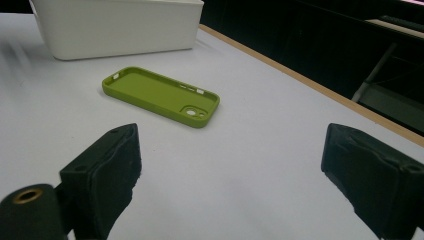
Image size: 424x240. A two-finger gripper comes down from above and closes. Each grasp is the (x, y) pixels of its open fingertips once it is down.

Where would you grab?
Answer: [[105, 101], [131, 92]]

